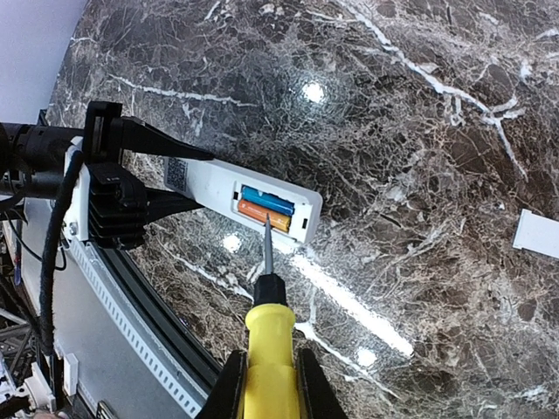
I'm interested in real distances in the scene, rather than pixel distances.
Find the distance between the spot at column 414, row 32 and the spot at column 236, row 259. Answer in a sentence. A string stretched from the spot at column 414, row 32 to the spot at column 236, row 259 would measure 24.3 cm.
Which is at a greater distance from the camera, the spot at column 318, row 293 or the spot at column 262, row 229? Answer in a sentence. Of the spot at column 318, row 293 and the spot at column 262, row 229, the one sitting further away is the spot at column 318, row 293.
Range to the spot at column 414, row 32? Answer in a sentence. The camera's distance to the spot at column 414, row 32 comes out to 17.9 cm.
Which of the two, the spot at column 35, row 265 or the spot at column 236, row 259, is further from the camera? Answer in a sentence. Between the spot at column 35, row 265 and the spot at column 236, row 259, the object deeper in the scene is the spot at column 35, row 265.
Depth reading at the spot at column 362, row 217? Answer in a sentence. In camera coordinates, the spot at column 362, row 217 has a depth of 21.1 cm.
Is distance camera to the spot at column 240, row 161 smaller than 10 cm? No
